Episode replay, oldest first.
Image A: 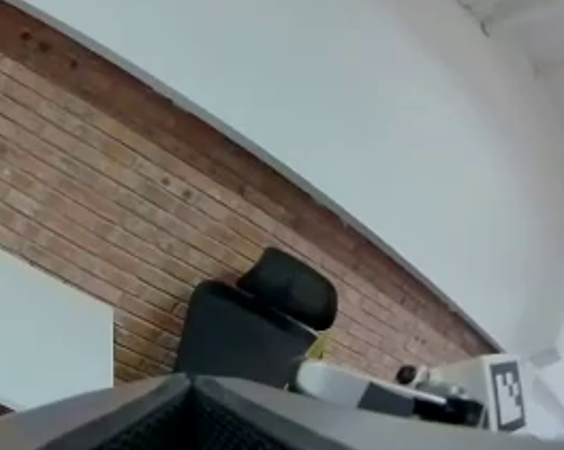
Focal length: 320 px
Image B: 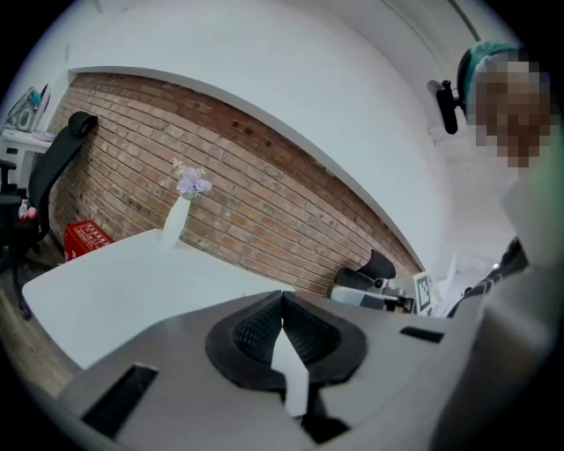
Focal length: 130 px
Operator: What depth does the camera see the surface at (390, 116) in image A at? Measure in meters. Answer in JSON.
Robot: {"estimate_m": 1.264}
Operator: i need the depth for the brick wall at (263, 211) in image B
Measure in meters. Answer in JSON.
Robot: {"estimate_m": 0.663}
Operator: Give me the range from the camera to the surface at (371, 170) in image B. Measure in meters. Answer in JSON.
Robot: {"estimate_m": 0.646}
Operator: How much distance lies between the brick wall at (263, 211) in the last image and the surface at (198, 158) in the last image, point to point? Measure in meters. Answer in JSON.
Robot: {"estimate_m": 0.415}
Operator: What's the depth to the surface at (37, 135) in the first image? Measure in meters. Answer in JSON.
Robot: {"estimate_m": 0.773}
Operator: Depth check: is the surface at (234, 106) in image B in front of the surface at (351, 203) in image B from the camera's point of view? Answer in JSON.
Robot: {"estimate": true}
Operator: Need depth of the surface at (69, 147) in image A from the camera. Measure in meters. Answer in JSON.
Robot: {"estimate_m": 0.827}
